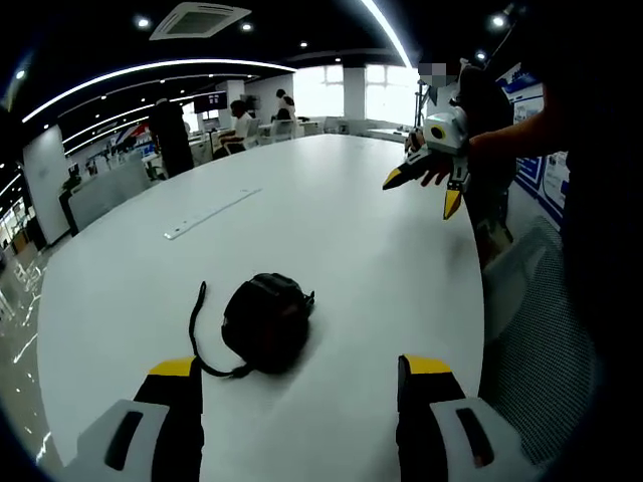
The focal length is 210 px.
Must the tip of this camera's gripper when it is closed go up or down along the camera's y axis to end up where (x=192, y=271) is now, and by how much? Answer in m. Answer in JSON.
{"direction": "up", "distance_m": 0.031}

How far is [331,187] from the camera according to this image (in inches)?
22.70

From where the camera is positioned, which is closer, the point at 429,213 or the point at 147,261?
the point at 147,261

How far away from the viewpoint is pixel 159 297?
26.9 cm

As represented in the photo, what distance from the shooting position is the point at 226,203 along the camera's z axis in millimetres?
523

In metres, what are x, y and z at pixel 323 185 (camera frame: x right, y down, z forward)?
(0.034, -0.202, 0.589)

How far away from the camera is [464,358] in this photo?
0.591 ft

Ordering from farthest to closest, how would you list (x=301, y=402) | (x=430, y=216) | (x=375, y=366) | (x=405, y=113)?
(x=405, y=113) → (x=430, y=216) → (x=375, y=366) → (x=301, y=402)

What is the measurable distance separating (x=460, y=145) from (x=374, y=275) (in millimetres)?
261

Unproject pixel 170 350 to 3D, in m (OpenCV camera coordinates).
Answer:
(-0.174, 0.118, 0.202)

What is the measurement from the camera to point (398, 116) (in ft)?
12.335

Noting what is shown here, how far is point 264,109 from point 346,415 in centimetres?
708.5

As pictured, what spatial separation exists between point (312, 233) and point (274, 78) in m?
6.788

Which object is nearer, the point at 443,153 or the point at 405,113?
the point at 443,153

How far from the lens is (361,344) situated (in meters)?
0.215

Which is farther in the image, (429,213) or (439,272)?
(429,213)

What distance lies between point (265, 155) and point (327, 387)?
105.5 cm

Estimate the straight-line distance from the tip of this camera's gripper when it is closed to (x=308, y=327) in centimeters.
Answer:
12.3

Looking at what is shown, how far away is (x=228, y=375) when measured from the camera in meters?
0.186

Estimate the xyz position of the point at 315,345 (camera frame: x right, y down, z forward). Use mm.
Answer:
(5, 99, 218)

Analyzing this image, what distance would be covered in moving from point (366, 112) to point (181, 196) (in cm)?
497.9

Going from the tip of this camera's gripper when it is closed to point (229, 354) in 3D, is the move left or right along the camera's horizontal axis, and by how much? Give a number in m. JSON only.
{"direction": "left", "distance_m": 0.094}

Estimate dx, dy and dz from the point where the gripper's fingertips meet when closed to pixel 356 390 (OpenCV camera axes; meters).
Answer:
(0.040, 0.073, 0.060)

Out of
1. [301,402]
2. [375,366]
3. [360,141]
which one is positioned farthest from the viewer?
[360,141]

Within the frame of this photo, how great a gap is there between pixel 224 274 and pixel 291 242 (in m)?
0.128

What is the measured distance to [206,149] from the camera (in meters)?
2.649

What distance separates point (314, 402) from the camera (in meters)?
0.167
